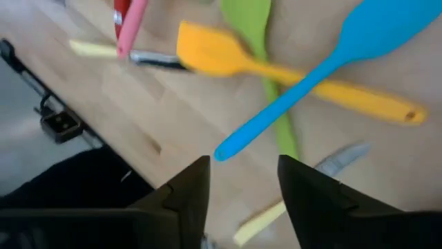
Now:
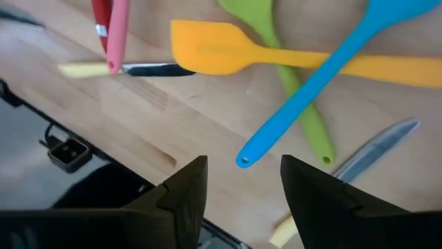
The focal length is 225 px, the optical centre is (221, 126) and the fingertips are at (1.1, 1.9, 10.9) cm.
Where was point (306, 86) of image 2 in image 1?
[282, 98]
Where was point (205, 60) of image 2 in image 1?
[204, 61]
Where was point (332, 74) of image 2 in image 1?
[305, 91]
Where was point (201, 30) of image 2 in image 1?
[204, 35]
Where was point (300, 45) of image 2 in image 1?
[283, 63]
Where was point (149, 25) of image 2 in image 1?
[161, 23]
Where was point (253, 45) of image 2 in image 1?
[246, 56]
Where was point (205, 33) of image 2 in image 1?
[207, 38]
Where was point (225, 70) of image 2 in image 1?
[220, 73]
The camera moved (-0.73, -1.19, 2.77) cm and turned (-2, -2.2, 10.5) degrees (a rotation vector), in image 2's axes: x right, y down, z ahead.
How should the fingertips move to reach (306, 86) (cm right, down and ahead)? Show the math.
Match in image 1: (282, 98)
Lens distortion: small
With the camera's turn undone = (282, 98) rotated by (2, 2.2, -10.5) degrees = (285, 78)
Disparity in x = 285 - 306 = -21 px
Pixels from centre = 285 - 221 = 64 px
Depth = (focal length * move right - pixels from centre * move ahead) / disparity = (225 * (-0.73) - 64 * 2.77) / (-21) = (-164.25 - 177.28) / (-21) = -341.53 / (-21) = 16.3 cm
Right of the camera = (x - centre x) * depth / focal length = (306 - 221) * 16.3 / 225 = 6.2 cm
Down from the camera = (y - centre y) * depth / focal length = (86 - 126) * 16.3 / 225 = -2.9 cm
From the fingertips = (right, down, depth) - fingertips = (6.2, -2.9, 16.3) - (1.1, 1.9, 10.9) = (5.1, -4.8, 5.4) cm
Is that point where the fingertips would close? no
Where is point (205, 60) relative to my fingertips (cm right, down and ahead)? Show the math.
Match in image 1: (204, 61)
Lens distortion: small
With the camera's turn undone = (204, 61) rotated by (2, 2.2, -10.5) degrees = (200, 56)
Disparity in x = 200 - 205 = -5 px, too small to triangulate
Depth by eye ≈ 17.6 cm
Right of the camera = (x - centre x) * depth / focal length = (205 - 221) * 17.6 / 225 = -1.3 cm
Down from the camera = (y - centre y) * depth / focal length = (60 - 126) * 17.6 / 225 = -5.2 cm
From the fingertips = (right, down, depth) - fingertips = (-1.3, -5.2, 17.6) - (1.1, 1.9, 10.9) = (-2.4, -7.1, 6.7) cm
Is that point where the fingertips would close? no
